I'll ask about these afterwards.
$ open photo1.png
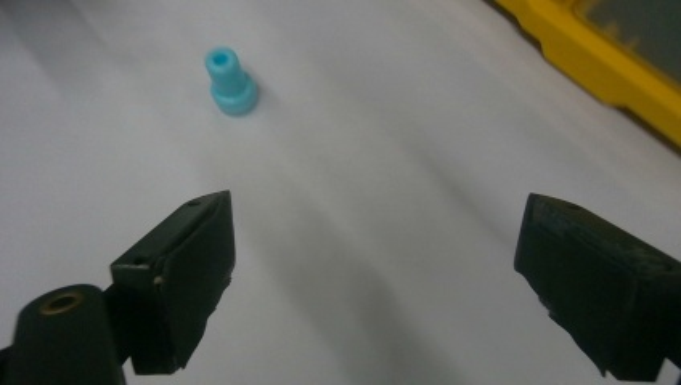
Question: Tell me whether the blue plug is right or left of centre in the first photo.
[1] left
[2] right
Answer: 1

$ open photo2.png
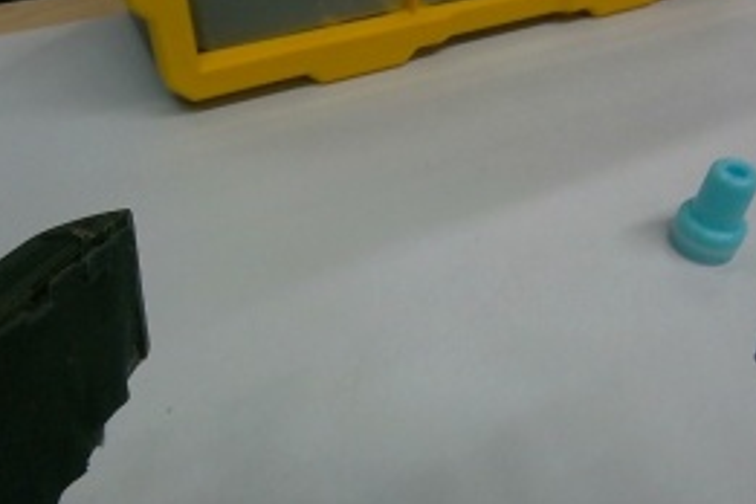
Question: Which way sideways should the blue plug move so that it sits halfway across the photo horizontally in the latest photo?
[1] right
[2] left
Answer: 2

